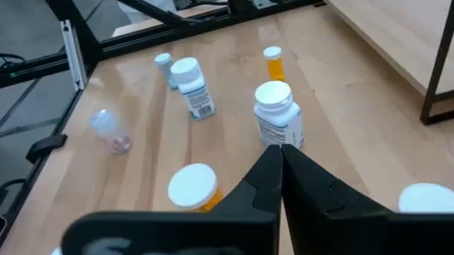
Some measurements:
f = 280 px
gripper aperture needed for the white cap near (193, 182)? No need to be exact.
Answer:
43 mm
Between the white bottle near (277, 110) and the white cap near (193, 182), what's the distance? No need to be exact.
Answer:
109 mm
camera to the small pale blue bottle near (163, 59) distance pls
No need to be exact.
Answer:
452 mm
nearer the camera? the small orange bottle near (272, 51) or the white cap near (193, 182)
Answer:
The white cap
